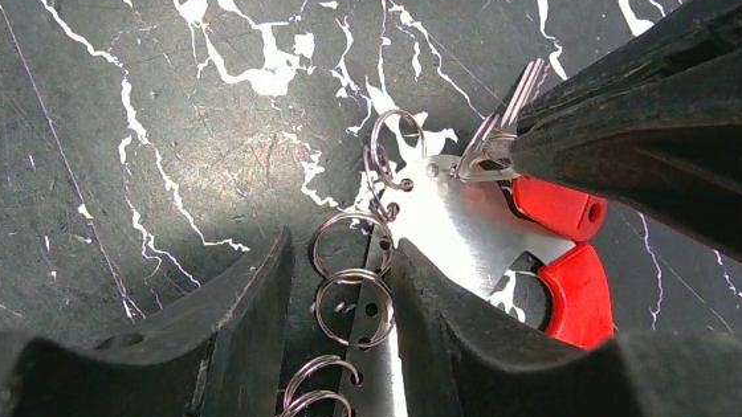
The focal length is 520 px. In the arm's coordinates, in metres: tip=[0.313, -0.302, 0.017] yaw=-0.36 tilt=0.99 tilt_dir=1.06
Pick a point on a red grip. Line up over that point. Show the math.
Red grip: at (575, 279)
Going straight down, the gripper lands at: (334, 250)
Gap right in the picture ≈ 0.076 m
Gap up in the picture ≈ -0.009 m
Picture right, in the arm's axes = (cos(yaw), sin(yaw)) = (cos(-0.36), sin(-0.36)) = (0.936, -0.352)
Picture up, in the arm's axes = (-sin(yaw), cos(yaw)) = (0.352, 0.936)
Move = gap right × picture right + gap up × picture up = 0.076 × (0.936, -0.352) + (-0.009) × (0.352, 0.936) = (0.068, -0.035) m
Goal = tip + move = (0.313, -0.302) + (0.068, -0.035) = (0.381, -0.337) m
Length of the move = √(0.068² + (-0.035)²) = 0.076 m
Lined up before moving (within 0.02 m)? 0.076 ≥ 0.02, so no
